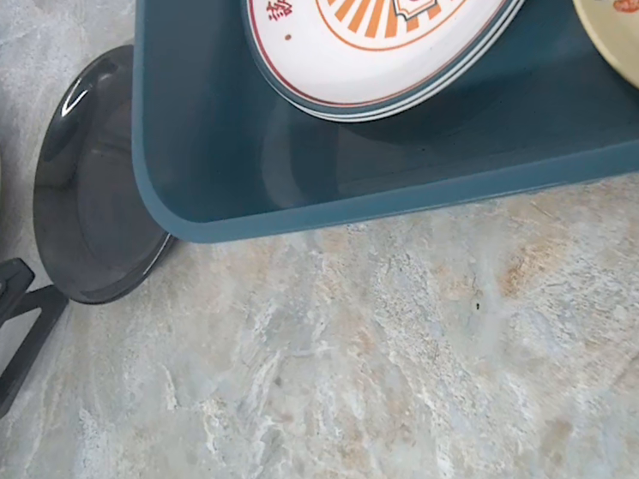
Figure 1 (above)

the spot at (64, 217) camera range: 43 cm.
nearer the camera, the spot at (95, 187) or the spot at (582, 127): The spot at (582, 127).
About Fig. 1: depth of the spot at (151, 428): 36 cm.
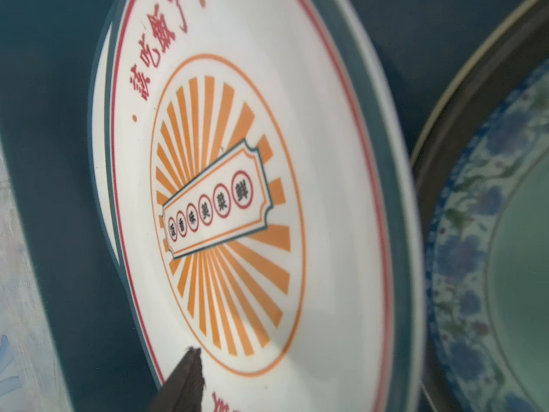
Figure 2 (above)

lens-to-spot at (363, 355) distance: 8 cm.
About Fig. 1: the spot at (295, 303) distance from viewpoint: 31 cm.
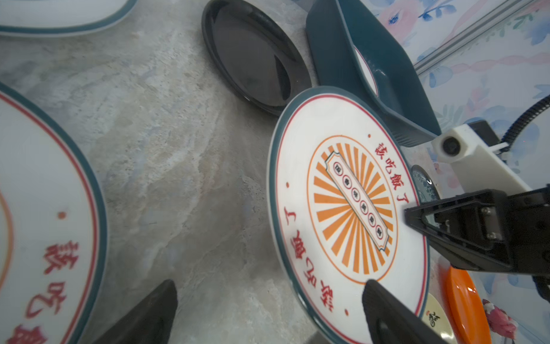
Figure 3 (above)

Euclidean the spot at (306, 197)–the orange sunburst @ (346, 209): 4 cm.
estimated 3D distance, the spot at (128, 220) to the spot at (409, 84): 63 cm.
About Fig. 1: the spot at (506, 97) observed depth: 24 cm.
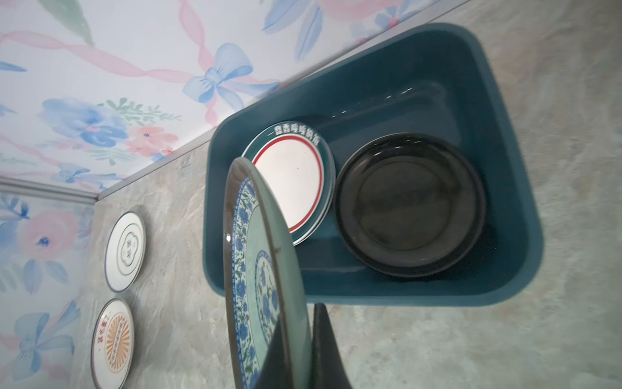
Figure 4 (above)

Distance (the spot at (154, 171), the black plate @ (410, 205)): 60 cm.
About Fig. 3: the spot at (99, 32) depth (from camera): 15 cm.
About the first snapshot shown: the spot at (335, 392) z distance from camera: 29 cm.
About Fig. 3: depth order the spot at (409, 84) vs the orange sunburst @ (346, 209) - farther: The spot at (409, 84).
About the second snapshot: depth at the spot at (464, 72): 8 cm.
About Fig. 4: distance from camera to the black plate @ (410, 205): 24 cm.
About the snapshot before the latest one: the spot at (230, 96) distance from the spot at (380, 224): 18 cm.
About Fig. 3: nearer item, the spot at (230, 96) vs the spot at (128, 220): The spot at (128, 220).
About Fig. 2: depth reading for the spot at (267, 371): 11 cm.
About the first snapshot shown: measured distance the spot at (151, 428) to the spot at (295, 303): 12 cm.
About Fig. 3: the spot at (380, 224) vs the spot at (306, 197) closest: The spot at (306, 197).
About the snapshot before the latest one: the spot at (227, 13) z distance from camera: 22 cm.
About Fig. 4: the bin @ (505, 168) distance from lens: 17 cm.
